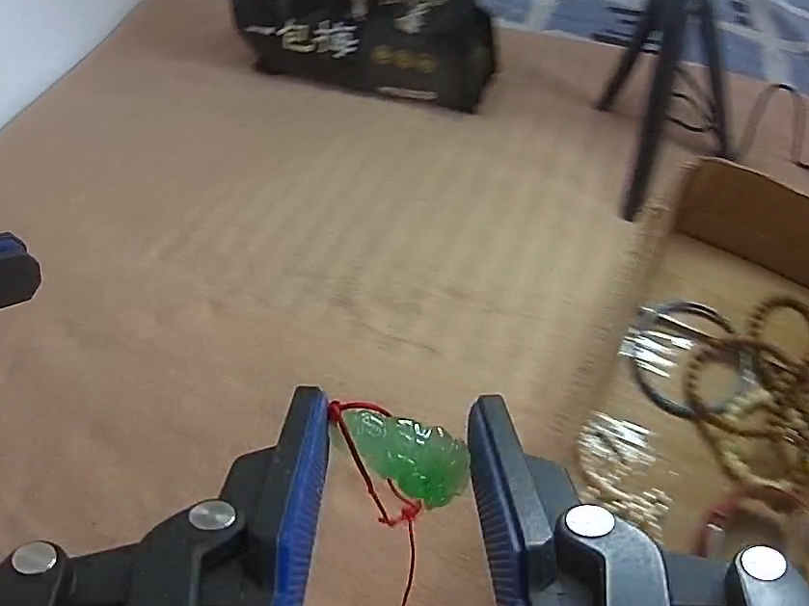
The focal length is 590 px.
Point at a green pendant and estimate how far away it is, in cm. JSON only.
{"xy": [411, 455], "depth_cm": 12.3}
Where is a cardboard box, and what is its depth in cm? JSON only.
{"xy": [782, 248], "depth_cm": 31.9}
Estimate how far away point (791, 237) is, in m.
0.312
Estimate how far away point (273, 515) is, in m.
0.079
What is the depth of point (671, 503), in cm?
24.3
